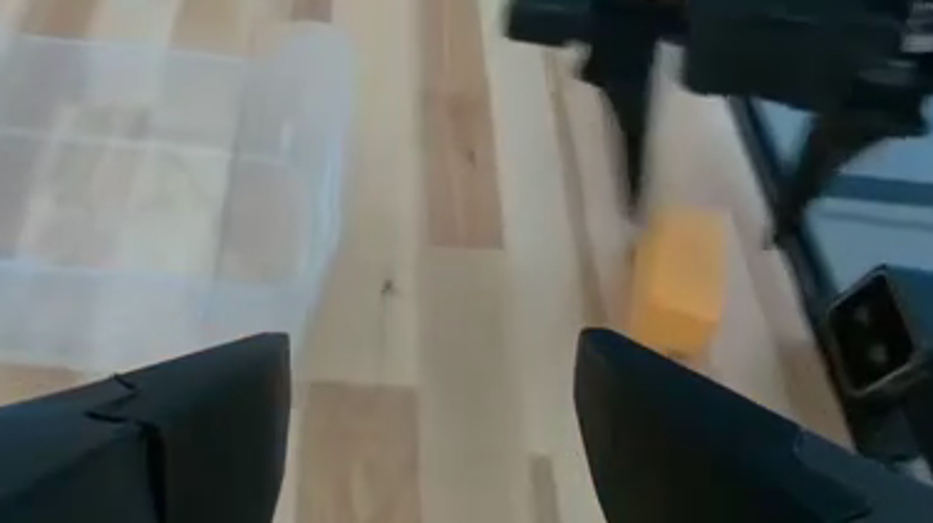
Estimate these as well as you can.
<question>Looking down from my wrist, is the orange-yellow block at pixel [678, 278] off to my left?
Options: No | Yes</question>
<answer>No</answer>
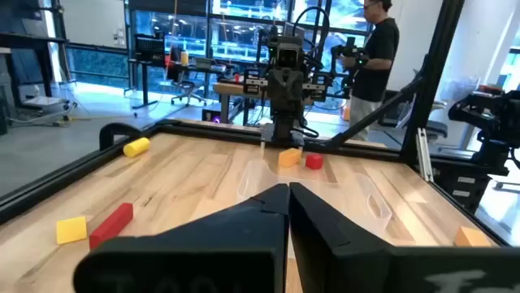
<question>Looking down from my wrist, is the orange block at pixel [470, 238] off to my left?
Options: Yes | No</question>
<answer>No</answer>
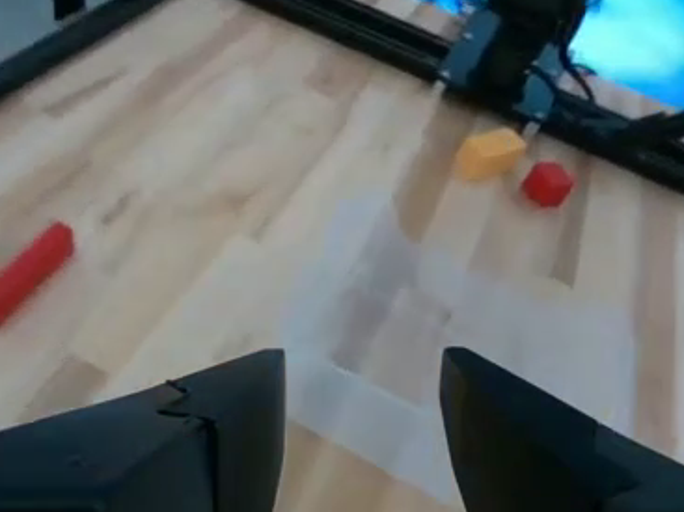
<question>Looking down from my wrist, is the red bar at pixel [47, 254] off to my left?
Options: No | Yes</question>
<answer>Yes</answer>
